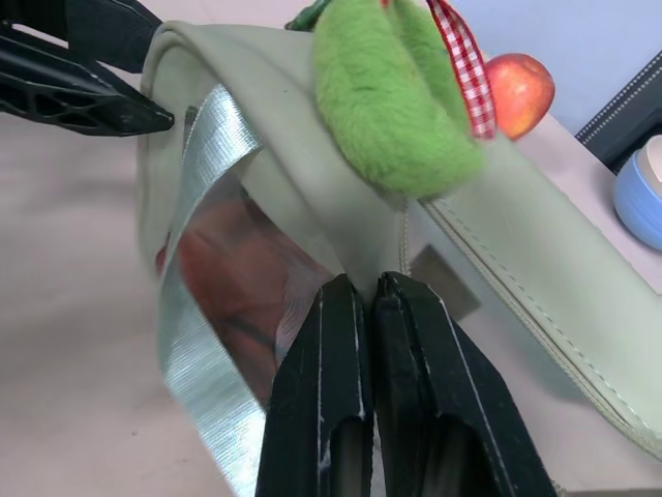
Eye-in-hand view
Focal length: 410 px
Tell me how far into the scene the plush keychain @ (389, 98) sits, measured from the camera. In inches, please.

3.6

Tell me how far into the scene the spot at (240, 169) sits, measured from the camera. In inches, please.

4.0

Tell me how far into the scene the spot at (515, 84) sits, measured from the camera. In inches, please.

15.3

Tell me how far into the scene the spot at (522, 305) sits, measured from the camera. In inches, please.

4.5

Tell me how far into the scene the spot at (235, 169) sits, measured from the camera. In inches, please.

4.0

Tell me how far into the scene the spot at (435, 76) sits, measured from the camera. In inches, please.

4.1

